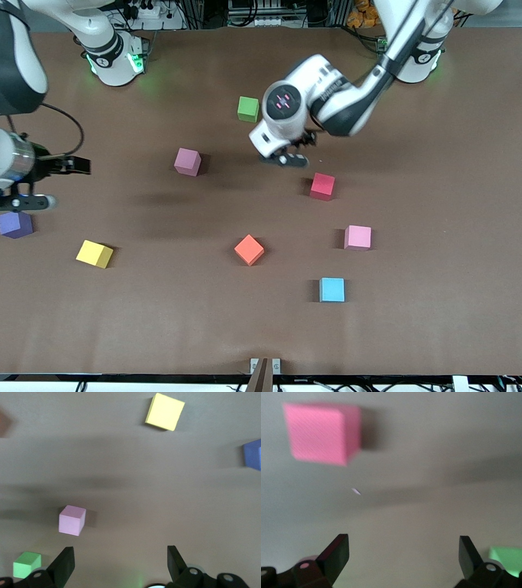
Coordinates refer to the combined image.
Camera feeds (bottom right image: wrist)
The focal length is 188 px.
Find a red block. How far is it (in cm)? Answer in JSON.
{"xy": [322, 432], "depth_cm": 19.8}
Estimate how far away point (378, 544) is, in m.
0.340
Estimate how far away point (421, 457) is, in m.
0.266
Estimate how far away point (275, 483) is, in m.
0.296
